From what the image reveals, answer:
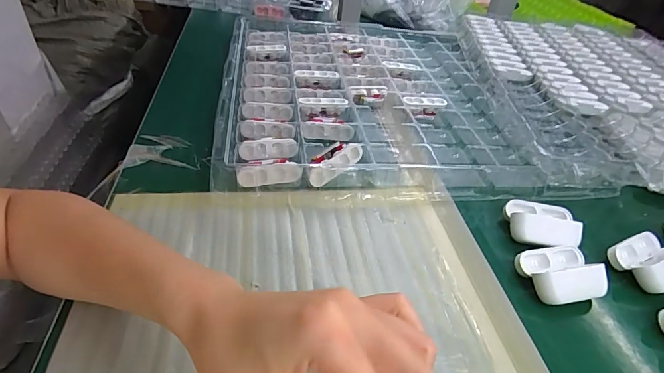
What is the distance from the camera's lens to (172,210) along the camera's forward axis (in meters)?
0.370

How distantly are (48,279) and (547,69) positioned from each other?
27.34 inches

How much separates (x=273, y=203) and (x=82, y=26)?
1.304m

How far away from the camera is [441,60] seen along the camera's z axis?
2.268 feet

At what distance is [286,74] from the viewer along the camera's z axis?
22.07 inches

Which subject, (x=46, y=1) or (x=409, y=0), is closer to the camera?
(x=409, y=0)

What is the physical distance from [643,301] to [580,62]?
46.4 centimetres

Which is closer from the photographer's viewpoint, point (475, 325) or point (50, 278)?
point (50, 278)

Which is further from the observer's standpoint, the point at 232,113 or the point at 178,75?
the point at 178,75

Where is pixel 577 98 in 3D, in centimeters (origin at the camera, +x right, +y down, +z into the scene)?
(34.2, -12.3, 54.5)

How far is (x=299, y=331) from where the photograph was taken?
0.153 m

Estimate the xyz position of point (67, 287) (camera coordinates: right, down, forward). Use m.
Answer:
(-0.169, 0.065, 0.250)

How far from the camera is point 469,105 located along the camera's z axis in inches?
23.19

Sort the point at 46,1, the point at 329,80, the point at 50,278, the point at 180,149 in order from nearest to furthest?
1. the point at 50,278
2. the point at 180,149
3. the point at 329,80
4. the point at 46,1

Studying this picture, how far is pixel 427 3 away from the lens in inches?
32.83

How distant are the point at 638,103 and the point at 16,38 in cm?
148.8

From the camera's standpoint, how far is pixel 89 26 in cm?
129.8

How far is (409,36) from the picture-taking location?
2.478 ft

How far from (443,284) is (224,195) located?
21.7 cm

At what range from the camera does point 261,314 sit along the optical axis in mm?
167

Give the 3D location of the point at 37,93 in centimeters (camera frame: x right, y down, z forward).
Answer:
(-87.7, -27.8, 116.4)

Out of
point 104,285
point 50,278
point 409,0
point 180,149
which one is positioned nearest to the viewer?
point 104,285

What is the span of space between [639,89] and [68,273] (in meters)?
0.752
